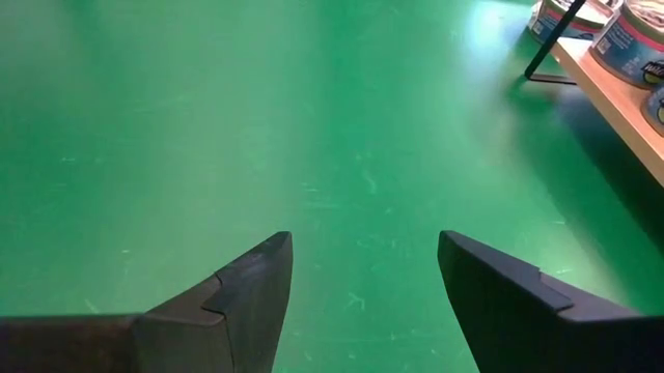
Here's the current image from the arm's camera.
Q: quick check: the plain-lidded tin at (628, 48) left or right of the tool tip
Reply in plain English.
A: Looks like right.
Q: In the wrist-mounted camera's frame, is an up or a down shift needed to point at the plain-lidded tin at (628, 48)? Reply in plain English.
A: Go up to aim at the plain-lidded tin at (628, 48).
Q: How far ahead of your fingertips is the plain-lidded tin at (628, 48), counting only the way the gripper faces? (Unit: inches) Reply in plain English.
A: 8 inches ahead.
